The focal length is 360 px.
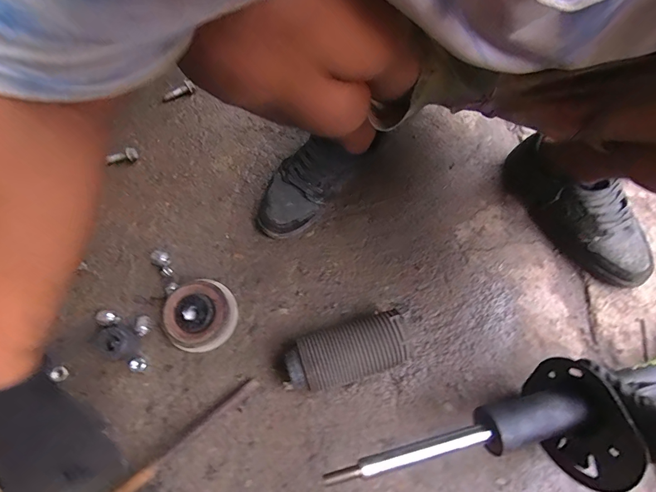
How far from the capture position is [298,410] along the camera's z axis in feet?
1.621

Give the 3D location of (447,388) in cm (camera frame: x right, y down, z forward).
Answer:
(16.6, 19.9, 50.4)

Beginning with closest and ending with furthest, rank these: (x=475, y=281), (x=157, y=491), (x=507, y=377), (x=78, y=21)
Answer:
(x=78, y=21) → (x=157, y=491) → (x=507, y=377) → (x=475, y=281)

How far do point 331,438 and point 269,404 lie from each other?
0.308 ft

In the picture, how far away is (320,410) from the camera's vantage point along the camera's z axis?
494 millimetres

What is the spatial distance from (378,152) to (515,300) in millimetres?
327

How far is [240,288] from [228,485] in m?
0.256

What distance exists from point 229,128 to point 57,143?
0.467 m

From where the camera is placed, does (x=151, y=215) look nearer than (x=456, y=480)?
No

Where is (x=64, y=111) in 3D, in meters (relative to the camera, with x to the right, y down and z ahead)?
(-0.154, -0.079, 0.212)

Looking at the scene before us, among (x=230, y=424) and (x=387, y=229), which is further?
(x=387, y=229)

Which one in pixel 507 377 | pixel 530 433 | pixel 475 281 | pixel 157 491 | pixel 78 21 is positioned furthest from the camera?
pixel 475 281

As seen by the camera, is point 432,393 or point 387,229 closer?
point 432,393

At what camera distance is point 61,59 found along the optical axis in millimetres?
181

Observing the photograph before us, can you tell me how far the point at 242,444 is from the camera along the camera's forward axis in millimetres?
475

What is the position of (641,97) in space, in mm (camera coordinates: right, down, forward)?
(257, -122, 297)

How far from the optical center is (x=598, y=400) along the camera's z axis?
40.2cm

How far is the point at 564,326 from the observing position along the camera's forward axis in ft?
1.769

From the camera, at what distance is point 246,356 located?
51.6 centimetres

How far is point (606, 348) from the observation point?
1.723 feet

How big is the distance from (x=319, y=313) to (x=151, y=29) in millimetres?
426

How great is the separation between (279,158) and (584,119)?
43.8 cm

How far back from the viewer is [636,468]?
0.360 meters
